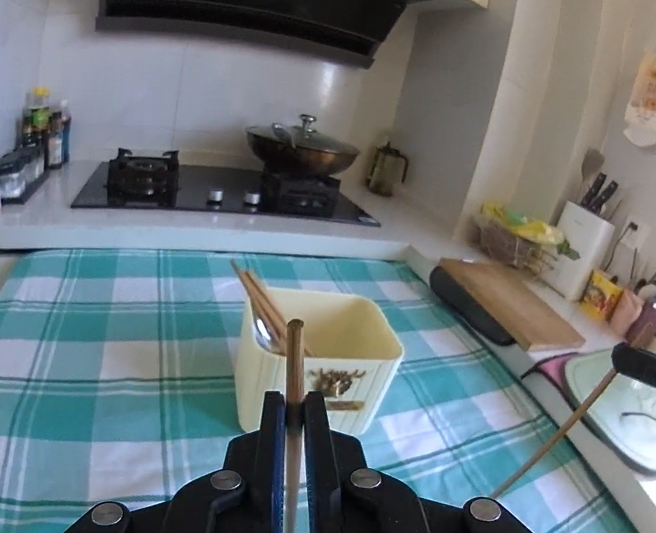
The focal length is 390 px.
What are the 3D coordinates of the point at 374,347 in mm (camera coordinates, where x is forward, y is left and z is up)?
(450, -56, -95)

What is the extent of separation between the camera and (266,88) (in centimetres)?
118.6

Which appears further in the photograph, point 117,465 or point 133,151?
point 133,151

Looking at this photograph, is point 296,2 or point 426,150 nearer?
point 296,2

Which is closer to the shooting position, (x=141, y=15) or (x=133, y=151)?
(x=141, y=15)

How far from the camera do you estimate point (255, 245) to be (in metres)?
0.790

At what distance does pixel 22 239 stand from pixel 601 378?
44.30 inches

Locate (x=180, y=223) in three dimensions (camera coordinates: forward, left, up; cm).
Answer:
(73.2, 29.4, 9.0)

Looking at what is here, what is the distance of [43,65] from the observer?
0.837 meters

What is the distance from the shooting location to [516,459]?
0.447 metres

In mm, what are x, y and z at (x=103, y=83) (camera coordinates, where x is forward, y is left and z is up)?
(961, 676, 597)

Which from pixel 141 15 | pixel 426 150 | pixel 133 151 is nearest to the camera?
pixel 141 15

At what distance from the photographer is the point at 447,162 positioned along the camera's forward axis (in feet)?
3.727

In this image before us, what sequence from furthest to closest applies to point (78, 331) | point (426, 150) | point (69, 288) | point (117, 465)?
1. point (426, 150)
2. point (69, 288)
3. point (78, 331)
4. point (117, 465)

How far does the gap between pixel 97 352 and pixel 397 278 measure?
0.643 metres

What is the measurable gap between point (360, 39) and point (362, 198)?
1.758ft

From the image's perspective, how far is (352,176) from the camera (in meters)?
1.449

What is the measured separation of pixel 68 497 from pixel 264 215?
2.317 feet

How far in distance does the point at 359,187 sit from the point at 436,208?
1.082 ft

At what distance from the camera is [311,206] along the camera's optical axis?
1.007 meters

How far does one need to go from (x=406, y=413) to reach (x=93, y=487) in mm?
397

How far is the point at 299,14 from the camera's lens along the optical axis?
38.24 inches

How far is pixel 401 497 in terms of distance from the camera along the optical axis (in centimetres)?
6.7
